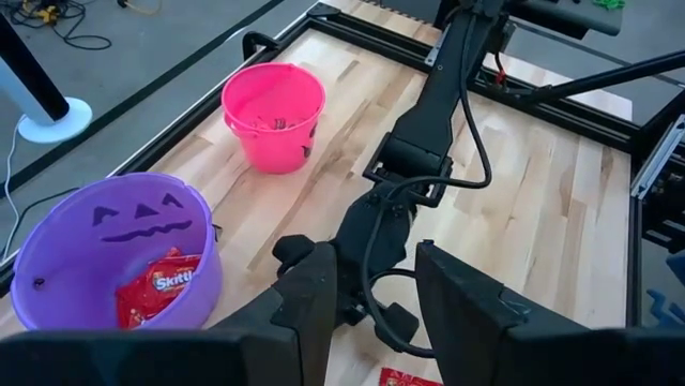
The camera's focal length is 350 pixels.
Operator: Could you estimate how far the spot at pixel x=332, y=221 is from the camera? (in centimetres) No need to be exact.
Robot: 52 centimetres
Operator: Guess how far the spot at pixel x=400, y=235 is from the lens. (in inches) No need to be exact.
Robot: 12 inches
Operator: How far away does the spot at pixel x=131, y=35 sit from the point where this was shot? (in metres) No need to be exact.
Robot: 2.09 metres
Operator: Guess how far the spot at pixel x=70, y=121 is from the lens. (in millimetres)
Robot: 1638 millimetres
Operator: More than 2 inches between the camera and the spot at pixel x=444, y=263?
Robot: yep
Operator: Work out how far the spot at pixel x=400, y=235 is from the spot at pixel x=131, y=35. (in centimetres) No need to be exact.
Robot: 246 centimetres
